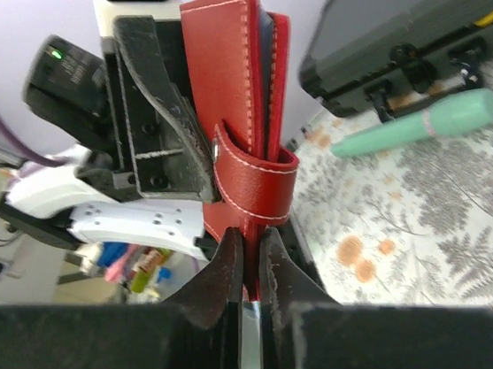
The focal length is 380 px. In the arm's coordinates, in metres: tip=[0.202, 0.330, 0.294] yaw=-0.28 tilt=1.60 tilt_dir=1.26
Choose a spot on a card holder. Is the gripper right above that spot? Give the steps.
Card holder: at (230, 96)
Where the gripper would land: (252, 235)
Offset right in the picture ≈ 0.032 m, after correcting for the viewing angle (in raw pixels, the point is left of the landing spot)
Offset up in the picture ≈ 0.022 m
Picture right, in the arm's axes = (cos(yaw), sin(yaw)) = (cos(-0.28), sin(-0.28)) = (0.961, -0.276)
Picture up, in the arm's axes = (-sin(yaw), cos(yaw)) = (0.276, 0.961)
Move = offset right × picture right + offset up × picture up = 0.032 × (0.961, -0.276) + 0.022 × (0.276, 0.961) = (0.037, 0.012) m
Target = tip + move = (0.202, 0.330) + (0.037, 0.012) = (0.239, 0.342) m
Distance to move = √(0.037² + 0.012²) = 0.039 m
Lined up (within 0.02 m)? 0.039 ≥ 0.02, so no
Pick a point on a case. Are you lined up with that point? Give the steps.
Case: at (442, 25)
Where the gripper would land: (252, 235)
Offset right in the picture ≈ 0.086 m
Offset up in the picture ≈ 0.331 m
Picture right, in the arm's axes = (cos(yaw), sin(yaw)) = (cos(-0.28), sin(-0.28)) = (0.961, -0.276)
Picture up, in the arm's axes = (-sin(yaw), cos(yaw)) = (0.276, 0.961)
Move = offset right × picture right + offset up × picture up = 0.086 × (0.961, -0.276) + 0.331 × (0.276, 0.961) = (0.174, 0.294) m
Target = tip + move = (0.202, 0.330) + (0.174, 0.294) = (0.376, 0.624) m
Distance to move = √(0.174² + 0.294²) = 0.342 m
Lined up (within 0.02 m)? 0.342 ≥ 0.02, so no
